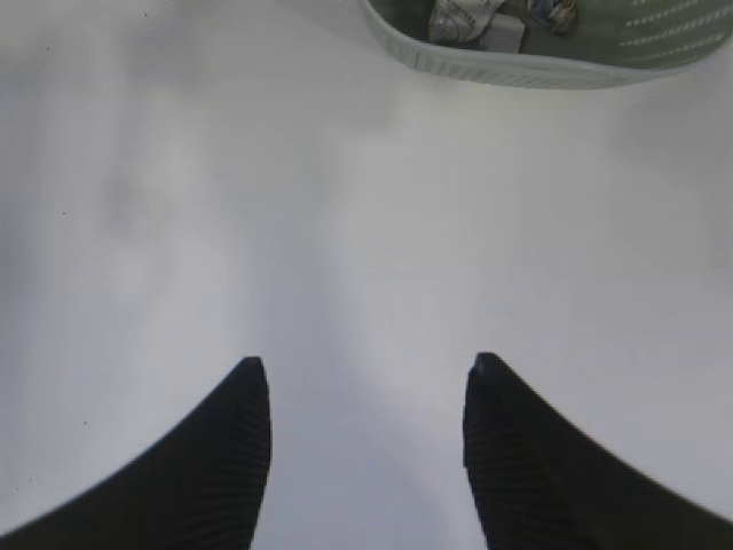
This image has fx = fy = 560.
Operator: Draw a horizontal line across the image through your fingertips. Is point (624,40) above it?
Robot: yes
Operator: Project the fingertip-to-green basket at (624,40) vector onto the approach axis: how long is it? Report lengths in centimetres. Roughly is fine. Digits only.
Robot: 20
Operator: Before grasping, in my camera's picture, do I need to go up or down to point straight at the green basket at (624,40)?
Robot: up
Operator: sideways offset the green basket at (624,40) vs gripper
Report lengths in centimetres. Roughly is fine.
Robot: right: 14
